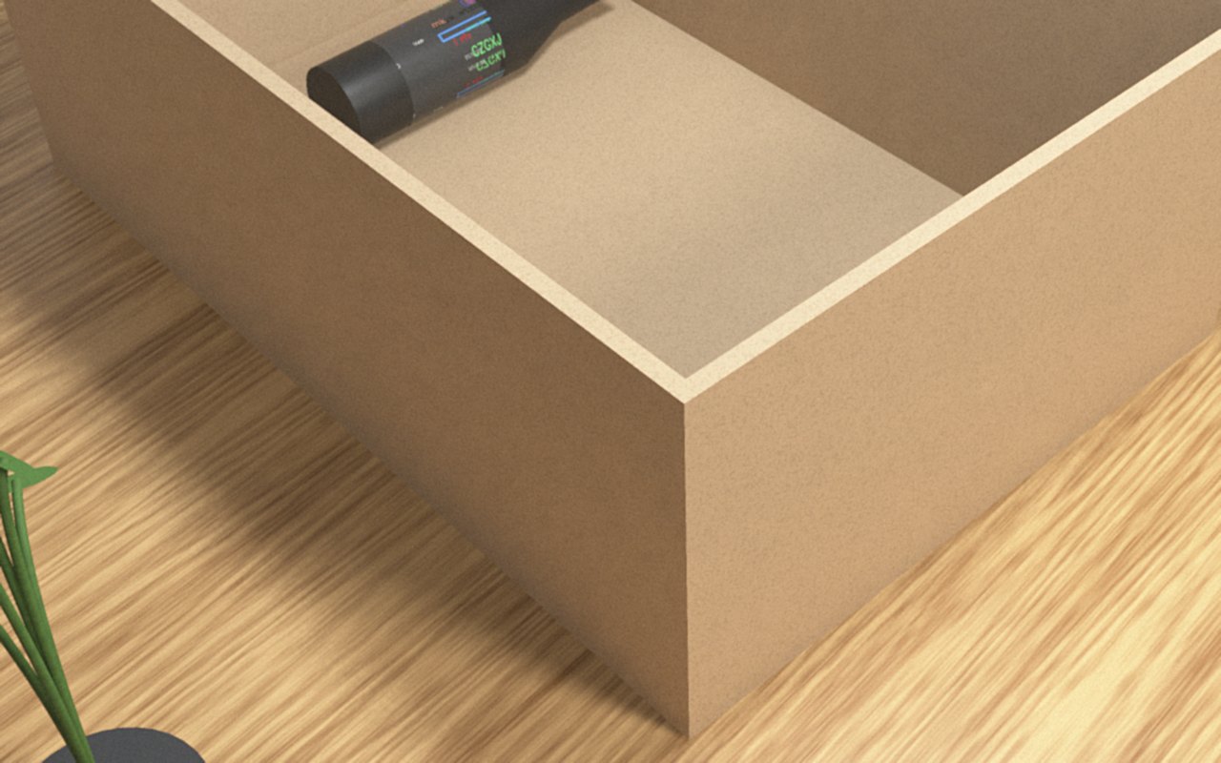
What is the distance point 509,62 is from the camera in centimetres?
119.4

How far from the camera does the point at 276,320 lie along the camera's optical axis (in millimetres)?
997

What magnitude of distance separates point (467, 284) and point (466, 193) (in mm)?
359

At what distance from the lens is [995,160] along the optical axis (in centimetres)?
107.7

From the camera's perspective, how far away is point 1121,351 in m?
0.95

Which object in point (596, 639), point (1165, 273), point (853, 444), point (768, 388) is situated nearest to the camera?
point (768, 388)

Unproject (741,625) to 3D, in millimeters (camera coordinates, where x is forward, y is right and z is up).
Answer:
(819, 59, -109)

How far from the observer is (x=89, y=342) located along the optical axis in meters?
1.05

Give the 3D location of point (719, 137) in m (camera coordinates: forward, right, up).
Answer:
(1.167, 0.070, 0.156)

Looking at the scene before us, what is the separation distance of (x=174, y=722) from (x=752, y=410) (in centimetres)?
33.1

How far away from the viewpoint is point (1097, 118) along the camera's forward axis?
807 mm

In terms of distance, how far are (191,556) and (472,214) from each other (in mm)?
297

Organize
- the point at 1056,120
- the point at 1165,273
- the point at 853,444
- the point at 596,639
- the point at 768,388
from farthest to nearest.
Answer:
the point at 1056,120 > the point at 1165,273 > the point at 596,639 > the point at 853,444 > the point at 768,388

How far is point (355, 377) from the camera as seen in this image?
0.95 m

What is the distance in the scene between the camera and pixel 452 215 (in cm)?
77.7

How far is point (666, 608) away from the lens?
0.79 meters

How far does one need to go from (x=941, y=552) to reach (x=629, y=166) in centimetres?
35.6

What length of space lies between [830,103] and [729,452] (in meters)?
0.49

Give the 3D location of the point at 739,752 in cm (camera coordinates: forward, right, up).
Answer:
(83.8, 5.9, -17.0)

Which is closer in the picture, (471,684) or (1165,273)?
(471,684)

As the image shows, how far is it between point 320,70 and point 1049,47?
1.453 ft

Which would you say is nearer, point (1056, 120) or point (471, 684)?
point (471, 684)
